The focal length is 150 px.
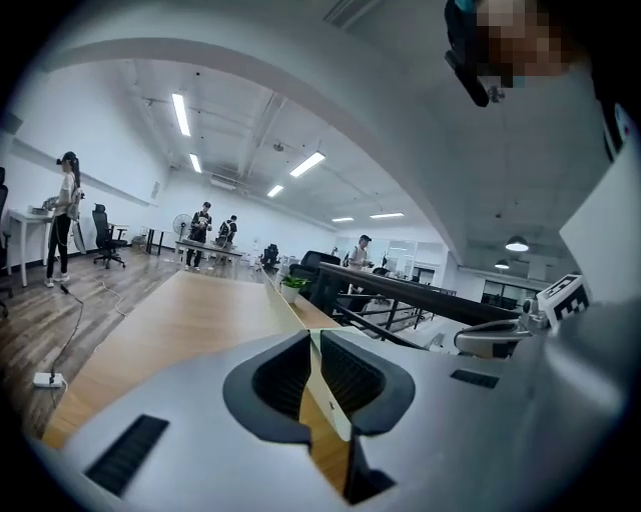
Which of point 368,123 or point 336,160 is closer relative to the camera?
point 368,123

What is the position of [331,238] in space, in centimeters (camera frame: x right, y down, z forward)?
(59.4, -82.0, 679.5)

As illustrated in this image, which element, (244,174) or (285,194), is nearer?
(244,174)

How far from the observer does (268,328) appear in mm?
515

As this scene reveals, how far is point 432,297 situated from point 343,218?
6.134m

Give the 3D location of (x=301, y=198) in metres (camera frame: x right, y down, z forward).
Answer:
(-0.680, -2.493, 6.215)

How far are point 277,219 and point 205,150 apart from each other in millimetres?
3603

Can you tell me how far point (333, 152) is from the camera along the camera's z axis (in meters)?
3.370

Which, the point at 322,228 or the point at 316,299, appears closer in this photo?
the point at 316,299

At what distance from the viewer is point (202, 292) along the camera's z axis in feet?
2.049

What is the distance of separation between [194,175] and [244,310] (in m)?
6.629

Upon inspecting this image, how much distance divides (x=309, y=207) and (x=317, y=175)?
1.800m

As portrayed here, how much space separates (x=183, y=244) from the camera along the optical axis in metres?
2.150

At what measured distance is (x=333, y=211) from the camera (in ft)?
20.835

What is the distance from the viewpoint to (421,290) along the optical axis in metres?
0.529

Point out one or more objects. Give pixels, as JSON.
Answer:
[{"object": "cover", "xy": [330, 399]}]

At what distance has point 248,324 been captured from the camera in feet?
1.637

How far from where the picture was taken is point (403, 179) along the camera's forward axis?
156.0 cm
